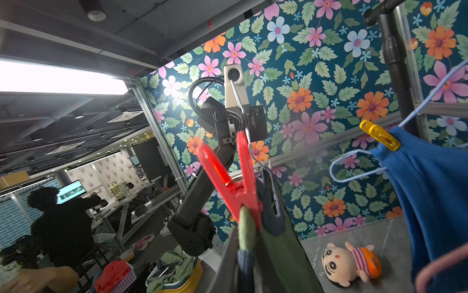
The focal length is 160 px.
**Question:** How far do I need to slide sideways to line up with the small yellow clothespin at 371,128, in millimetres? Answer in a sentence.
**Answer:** Centering the tool tip on the small yellow clothespin at 371,128 calls for a sideways translation of 158 mm right.

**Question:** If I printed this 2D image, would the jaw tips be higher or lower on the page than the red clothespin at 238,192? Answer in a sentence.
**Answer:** In the 2D image, the jaw tips appear lower than the red clothespin at 238,192.

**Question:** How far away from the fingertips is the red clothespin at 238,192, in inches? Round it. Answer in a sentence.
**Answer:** The Euclidean distance from the gripper fingertips to the red clothespin at 238,192 is 1 in.

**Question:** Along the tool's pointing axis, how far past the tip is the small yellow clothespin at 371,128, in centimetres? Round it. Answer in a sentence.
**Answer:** The forward distance from the fingertips along the tool axis to the small yellow clothespin at 371,128 is 13 cm.

